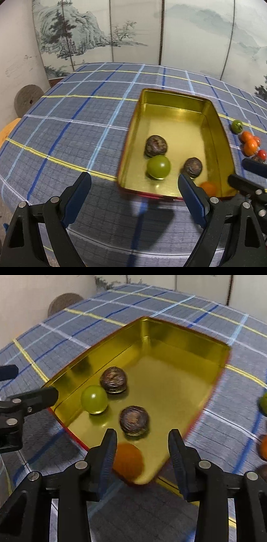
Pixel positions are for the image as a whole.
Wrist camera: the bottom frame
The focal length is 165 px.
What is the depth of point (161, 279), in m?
1.052
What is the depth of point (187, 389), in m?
0.235
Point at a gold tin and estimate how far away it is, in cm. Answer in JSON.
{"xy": [170, 328], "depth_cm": 27.8}
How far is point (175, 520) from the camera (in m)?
0.126
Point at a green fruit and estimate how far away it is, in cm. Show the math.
Pixel: (94, 399)
Opposite edges: (80, 400), (108, 400)
Size in pixels = 108 − 80 = 28 px
True size ≈ 3.5 cm
Depth = focal length × true size ÷ size in pixels = 165 × 3.5 ÷ 28 = 20.6 cm
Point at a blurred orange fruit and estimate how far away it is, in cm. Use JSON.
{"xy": [128, 459], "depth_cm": 17.5}
